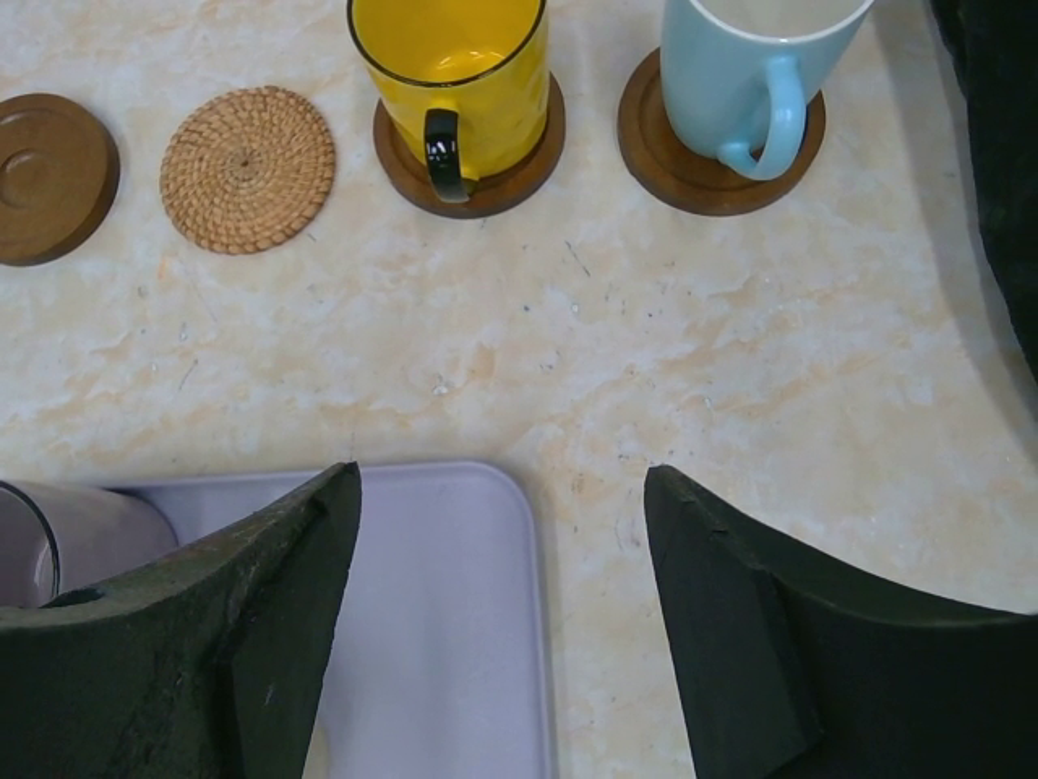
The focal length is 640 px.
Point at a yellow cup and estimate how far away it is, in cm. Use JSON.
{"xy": [456, 65], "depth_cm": 35.3}
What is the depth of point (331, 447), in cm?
33.8
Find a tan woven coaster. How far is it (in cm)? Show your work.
Pixel: (250, 161)
Endpoints: (161, 182), (335, 159)
Size in the image = sqrt((335 - 161)^2 + (182 - 159)^2) = 176 px
Physical size ≈ 10.7 cm
Distance from the camera = focal length * physical size / size in the image = 640 * 10.7 / 176 = 38.9 cm
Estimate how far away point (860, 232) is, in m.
0.33
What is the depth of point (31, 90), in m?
0.40
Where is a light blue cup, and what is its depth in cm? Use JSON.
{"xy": [740, 85], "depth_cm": 26.0}
